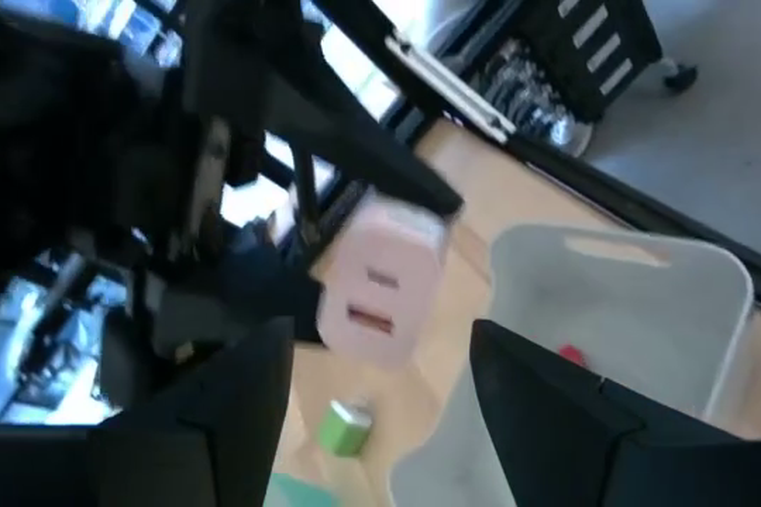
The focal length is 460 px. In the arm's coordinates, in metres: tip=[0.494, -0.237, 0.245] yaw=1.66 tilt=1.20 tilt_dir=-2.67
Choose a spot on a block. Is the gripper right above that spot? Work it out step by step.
Block: pixel (379, 283)
Going straight down, the gripper lands at: (671, 501)
Gap right in the picture ≈ 0.003 m
Gap up in the picture ≈ 0.014 m
Picture right, in the arm's axes = (cos(yaw), sin(yaw)) = (cos(1.66), sin(1.66)) = (-0.089, 0.996)
Picture up, in the arm's axes = (-sin(yaw), cos(yaw)) = (-0.996, -0.089)
Move = gap right × picture right + gap up × picture up = 0.003 × (-0.089, 0.996) + 0.014 × (-0.996, -0.089) = (-0.014, 0.002) m
Target = tip + move = (0.494, -0.237) + (-0.014, 0.002) = (0.480, -0.235) m
Length of the move = √((-0.014)² + 0.002²) = 0.014 m
Lined up (within 0.02 m)? 0.014 < 0.02, so yes
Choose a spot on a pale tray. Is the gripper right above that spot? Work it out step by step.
Pale tray: pixel (616, 317)
Going straight down, the gripper lands at: (671, 501)
Gap right in the picture ≈ 0.014 m, after correcting for the viewing angle (in raw pixels, the point is left of the landing spot)
Gap up in the picture ≈ 0.107 m
Picture right, in the arm's axes = (cos(yaw), sin(yaw)) = (cos(1.66), sin(1.66)) = (-0.089, 0.996)
Picture up, in the arm's axes = (-sin(yaw), cos(yaw)) = (-0.996, -0.089)
Move = gap right × picture right + gap up × picture up = 0.014 × (-0.089, 0.996) + 0.107 × (-0.996, -0.089) = (-0.108, 0.004) m
Target = tip + move = (0.494, -0.237) + (-0.108, 0.004) = (0.386, -0.233) m
Length of the move = √((-0.108)² + 0.004²) = 0.108 m
Lined up (within 0.02 m)? 0.108 ≥ 0.02, so no
